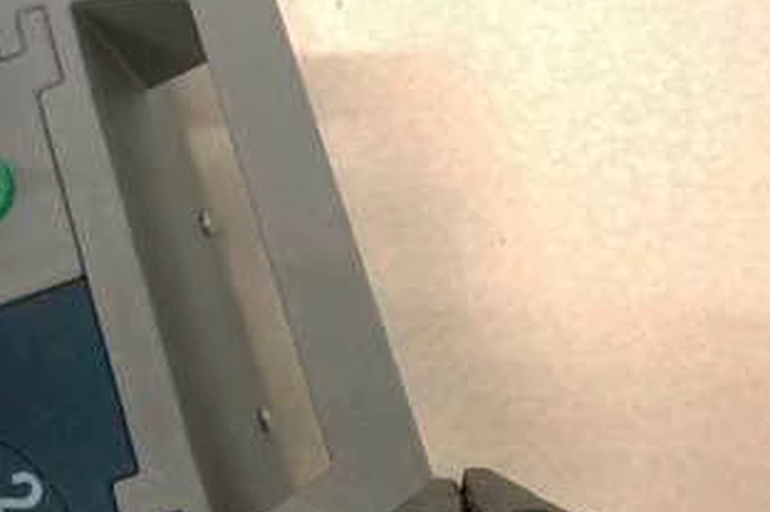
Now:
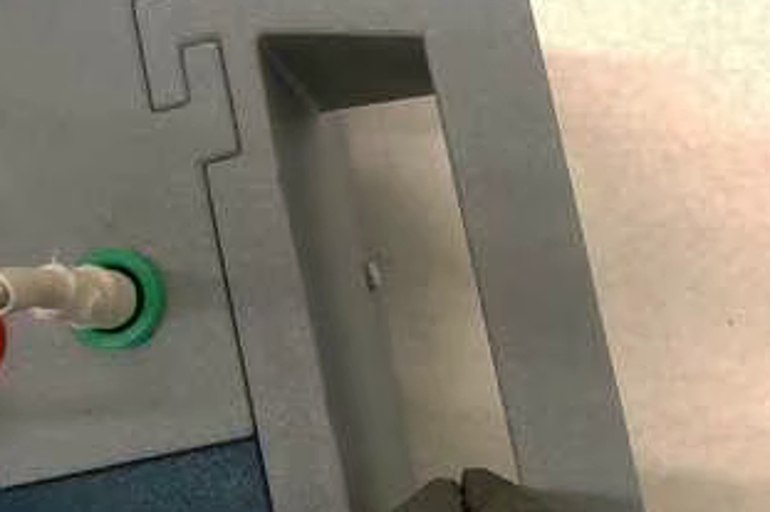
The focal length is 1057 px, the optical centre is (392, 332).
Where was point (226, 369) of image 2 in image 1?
[60, 230]
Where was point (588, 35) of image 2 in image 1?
[368, 37]
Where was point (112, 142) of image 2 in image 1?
out of view
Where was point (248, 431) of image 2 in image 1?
[79, 271]
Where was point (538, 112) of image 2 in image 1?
[268, 30]
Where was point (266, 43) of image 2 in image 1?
[78, 7]
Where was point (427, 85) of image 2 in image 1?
[202, 35]
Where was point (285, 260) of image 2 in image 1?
[99, 151]
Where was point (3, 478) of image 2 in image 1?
out of view
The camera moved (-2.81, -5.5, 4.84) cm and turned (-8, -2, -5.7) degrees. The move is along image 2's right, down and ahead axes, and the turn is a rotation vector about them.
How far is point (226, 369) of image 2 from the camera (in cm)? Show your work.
Same point in image 1: (60, 230)
Lens distortion: small
Corrected for the turn = (60, 230) rotated by (8, 2, 5.7) degrees = (111, 49)
Shift in y = 49 - 369 = -320 px
Pixels from centre = 49 - 332 = -283 px
Depth = (focal length * move down - pixels from centre * move ahead) / shift = (1057 * (-5.5) - (-283) * 4.84) / (-320) = (-5813.5 - (-1369.72)) / (-320) = -4443.78 / (-320) = 13.9 cm
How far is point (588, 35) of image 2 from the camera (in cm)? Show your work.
Same point in image 1: (368, 37)
Lens distortion: small
Corrected for the turn = (368, 37) rotated by (8, 2, 5.7) degrees = (443, -129)
Shift in y = -129 - 35 = -164 px
Pixels from centre = -129 - 332 = -461 px
Depth = (focal length * move down - pixels from centre * move ahead) / shift = (1057 * (-5.5) - (-461) * 4.84) / (-164) = (-5813.5 - (-2231.24)) / (-164) = -3582.26 / (-164) = 21.8 cm
